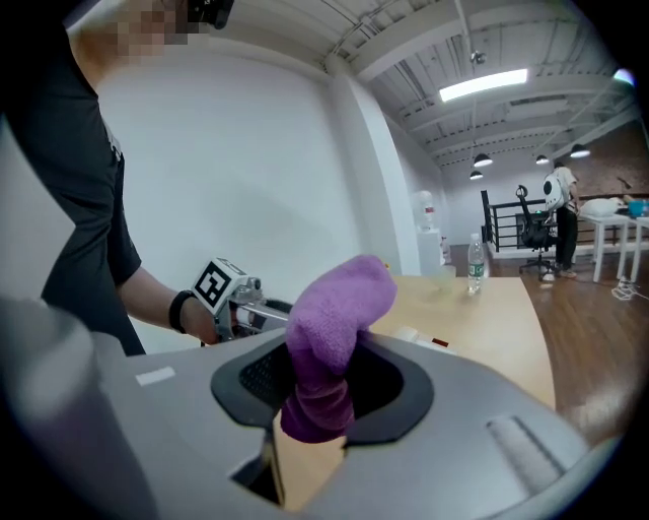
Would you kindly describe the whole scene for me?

A soft purple item is at the gripper in the foreground, with a light wooden table and a clear bottle beyond it. A person in dark clothing stands on the left, near a device with a black-and-white square marker. The large room has white walls and a wooden floor, and another person stands near white tables in the background.

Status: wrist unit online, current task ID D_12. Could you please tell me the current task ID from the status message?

The current task ID is D_12.

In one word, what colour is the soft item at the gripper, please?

Purple.

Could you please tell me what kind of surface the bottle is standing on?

A light wooden table.

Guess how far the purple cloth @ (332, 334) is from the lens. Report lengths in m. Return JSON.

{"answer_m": 0.074}

